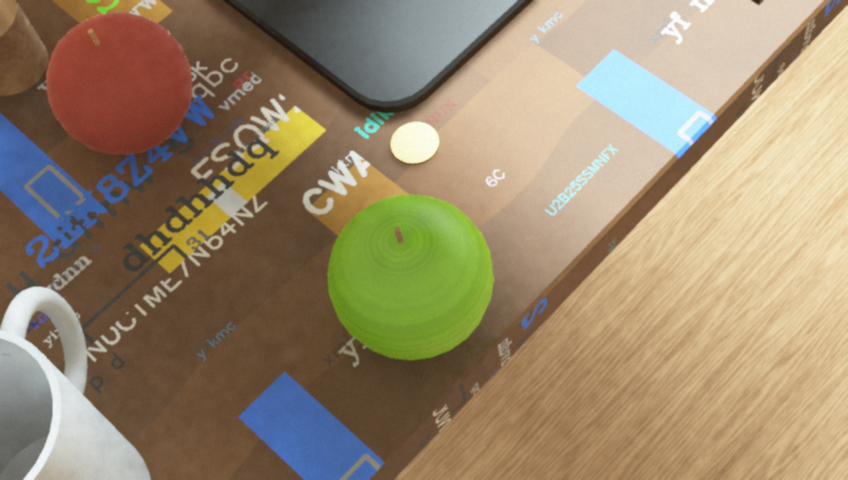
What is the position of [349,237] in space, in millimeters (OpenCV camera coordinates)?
(-32, -1, 540)

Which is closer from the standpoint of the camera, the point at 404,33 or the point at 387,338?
the point at 387,338

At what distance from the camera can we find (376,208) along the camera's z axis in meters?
0.54

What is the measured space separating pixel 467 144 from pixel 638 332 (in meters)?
0.99

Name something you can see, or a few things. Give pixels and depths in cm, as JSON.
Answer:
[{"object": "mug", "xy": [30, 404], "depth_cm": 54.4}]

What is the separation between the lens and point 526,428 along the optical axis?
1528 millimetres

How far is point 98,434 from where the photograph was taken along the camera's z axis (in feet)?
1.64

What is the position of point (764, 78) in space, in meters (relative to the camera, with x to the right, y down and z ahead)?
(0.174, -0.083, 0.640)

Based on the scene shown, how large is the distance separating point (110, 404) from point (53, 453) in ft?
0.41

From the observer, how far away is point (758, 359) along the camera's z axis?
1535 millimetres

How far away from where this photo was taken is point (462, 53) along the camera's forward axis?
0.64 metres

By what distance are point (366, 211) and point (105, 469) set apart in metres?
0.15

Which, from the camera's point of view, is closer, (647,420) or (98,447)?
(98,447)

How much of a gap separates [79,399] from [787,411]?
3.829 ft

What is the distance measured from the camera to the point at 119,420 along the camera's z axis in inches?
22.77

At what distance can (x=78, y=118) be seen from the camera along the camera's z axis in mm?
604

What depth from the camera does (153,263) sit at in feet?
2.02

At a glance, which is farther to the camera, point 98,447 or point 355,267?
point 355,267
